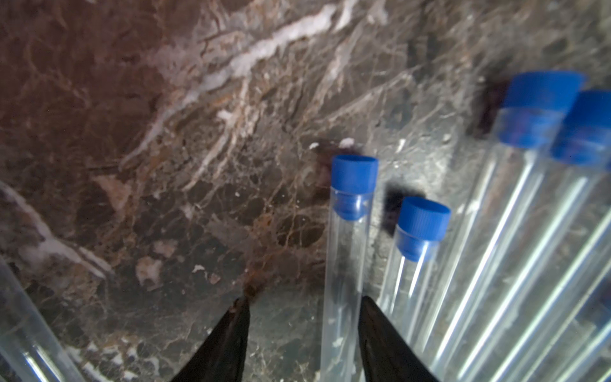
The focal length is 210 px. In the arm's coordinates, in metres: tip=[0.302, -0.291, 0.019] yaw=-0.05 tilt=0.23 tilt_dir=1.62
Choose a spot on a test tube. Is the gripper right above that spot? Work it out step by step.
Test tube: at (342, 285)
Spot straight below the gripper: (300, 301)
Offset right in the image ≈ 0.019 m
Offset up in the image ≈ 0.008 m
Image right, in the arm's axes = (cos(yaw), sin(yaw)) = (cos(-0.05), sin(-0.05)) = (0.999, -0.050)
Image up, in the arm's axes = (-sin(yaw), cos(yaw)) = (0.050, 0.999)
Move = offset right * image right + offset up * image up = 0.019 * (0.999, -0.050) + 0.008 * (0.050, 0.999) = (0.019, 0.007) m
Goal = tip + move = (0.302, -0.291) + (0.019, 0.007) = (0.321, -0.284) m
Distance to move = sqrt(0.019^2 + 0.007^2) = 0.02025 m
Lined up (within 0.02 m)? 0.02025 >= 0.02, so no
